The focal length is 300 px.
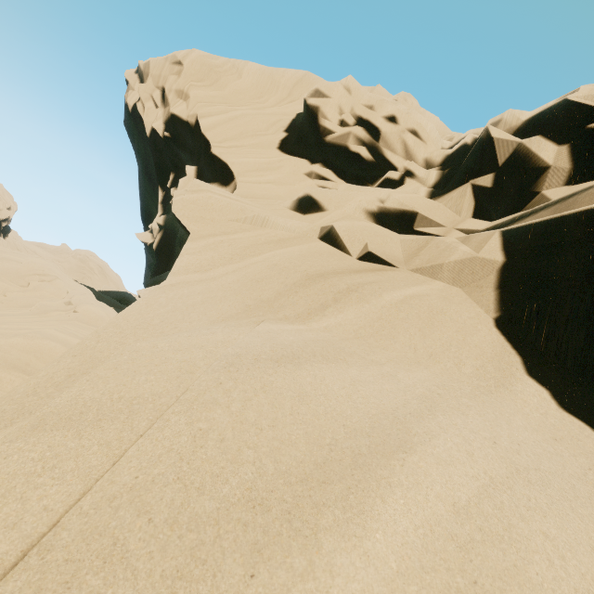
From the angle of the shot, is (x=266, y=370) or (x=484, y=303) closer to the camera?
(x=266, y=370)

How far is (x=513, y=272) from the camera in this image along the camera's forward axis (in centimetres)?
271

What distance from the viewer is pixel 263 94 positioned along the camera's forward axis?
16.7 m

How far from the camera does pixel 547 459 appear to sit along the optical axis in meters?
1.37

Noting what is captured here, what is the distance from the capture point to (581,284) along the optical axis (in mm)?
2168

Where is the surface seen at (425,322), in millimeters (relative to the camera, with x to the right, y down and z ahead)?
(1034, 205, 2389)

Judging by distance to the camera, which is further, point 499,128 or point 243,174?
point 243,174

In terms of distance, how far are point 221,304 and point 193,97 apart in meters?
16.2

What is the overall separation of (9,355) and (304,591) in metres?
11.0

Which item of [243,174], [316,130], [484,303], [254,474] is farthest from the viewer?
[316,130]

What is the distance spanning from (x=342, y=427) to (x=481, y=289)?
7.51 ft

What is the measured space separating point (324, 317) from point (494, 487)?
60.3 inches

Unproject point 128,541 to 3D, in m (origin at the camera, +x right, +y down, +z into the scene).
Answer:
(-0.39, 0.57, 0.70)

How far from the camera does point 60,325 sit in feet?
35.8

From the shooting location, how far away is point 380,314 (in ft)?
8.17

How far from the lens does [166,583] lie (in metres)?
0.64

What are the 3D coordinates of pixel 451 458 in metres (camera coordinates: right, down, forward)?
(0.61, 0.64, 1.18)

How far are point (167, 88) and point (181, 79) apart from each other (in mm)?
1018

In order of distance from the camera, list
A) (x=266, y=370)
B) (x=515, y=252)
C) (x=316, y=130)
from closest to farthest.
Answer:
(x=266, y=370) → (x=515, y=252) → (x=316, y=130)

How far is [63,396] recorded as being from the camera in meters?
1.17

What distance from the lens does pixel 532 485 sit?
1175mm

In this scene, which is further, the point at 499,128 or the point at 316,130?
the point at 316,130

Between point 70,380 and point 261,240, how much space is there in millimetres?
3065
